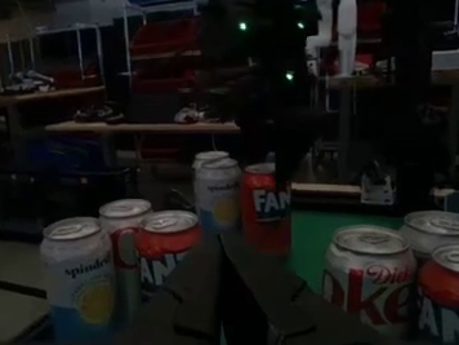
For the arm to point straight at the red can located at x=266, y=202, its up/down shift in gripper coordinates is 15.8 centimeters down.
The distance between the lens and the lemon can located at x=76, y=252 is 35.9 centimeters.
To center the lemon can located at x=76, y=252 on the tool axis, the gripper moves 9.6 centimeters left and 12.5 centimeters down.
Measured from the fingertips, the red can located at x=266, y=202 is 44.9 centimeters away.
